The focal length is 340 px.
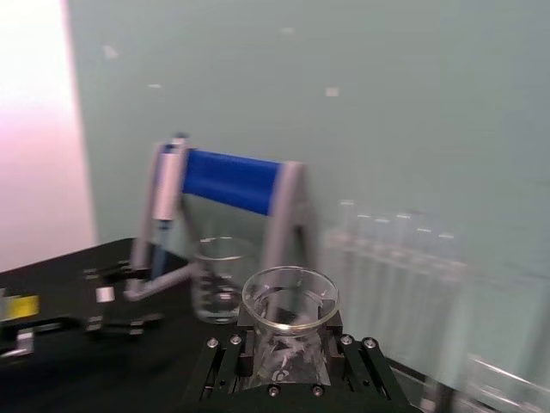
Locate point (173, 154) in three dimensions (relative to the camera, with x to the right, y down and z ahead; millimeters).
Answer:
(-152, -79, 514)

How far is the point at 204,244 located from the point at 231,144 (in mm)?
181

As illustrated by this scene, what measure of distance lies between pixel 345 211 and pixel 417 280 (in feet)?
0.432

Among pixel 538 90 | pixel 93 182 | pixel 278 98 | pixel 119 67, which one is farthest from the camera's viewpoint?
pixel 93 182

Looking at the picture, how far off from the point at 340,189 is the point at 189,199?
35.1 centimetres

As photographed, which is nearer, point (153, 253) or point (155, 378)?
point (155, 378)

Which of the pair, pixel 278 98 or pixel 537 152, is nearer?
pixel 537 152

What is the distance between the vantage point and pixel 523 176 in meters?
0.338

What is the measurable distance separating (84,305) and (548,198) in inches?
19.15

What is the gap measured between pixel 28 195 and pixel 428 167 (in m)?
0.987

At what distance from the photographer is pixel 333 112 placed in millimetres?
459

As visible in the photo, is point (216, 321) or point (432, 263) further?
point (216, 321)

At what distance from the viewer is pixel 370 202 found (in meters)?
0.453

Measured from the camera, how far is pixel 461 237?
1.274 ft

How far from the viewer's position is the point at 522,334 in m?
0.369

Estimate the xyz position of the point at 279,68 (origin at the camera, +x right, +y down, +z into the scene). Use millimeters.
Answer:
(10, -205, 499)

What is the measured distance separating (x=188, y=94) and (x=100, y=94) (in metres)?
0.361

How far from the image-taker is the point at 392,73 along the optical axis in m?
0.398

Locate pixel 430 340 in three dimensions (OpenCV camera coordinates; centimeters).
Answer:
(20.3, 17.2, 43.3)

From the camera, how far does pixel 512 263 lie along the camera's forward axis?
0.361m

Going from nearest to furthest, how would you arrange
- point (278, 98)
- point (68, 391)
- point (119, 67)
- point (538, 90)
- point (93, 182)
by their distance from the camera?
point (538, 90) → point (68, 391) → point (278, 98) → point (119, 67) → point (93, 182)

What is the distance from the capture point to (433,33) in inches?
14.23

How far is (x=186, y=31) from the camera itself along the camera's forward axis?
0.607 meters
